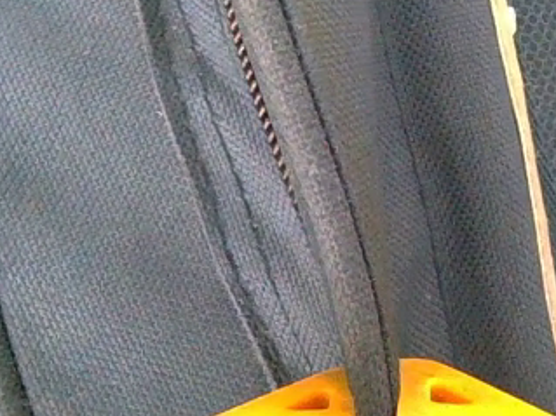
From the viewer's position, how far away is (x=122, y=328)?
0.126 metres

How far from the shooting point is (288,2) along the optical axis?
8.0 centimetres

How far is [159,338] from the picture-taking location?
125mm

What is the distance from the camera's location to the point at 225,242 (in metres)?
0.118

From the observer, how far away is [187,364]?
4.86 inches

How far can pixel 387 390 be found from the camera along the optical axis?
79mm

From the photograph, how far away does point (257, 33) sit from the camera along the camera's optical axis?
0.079m

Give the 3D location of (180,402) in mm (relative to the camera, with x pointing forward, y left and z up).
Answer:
(124, 16, -33)

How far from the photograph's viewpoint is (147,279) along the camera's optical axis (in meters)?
0.126

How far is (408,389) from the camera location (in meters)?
0.082
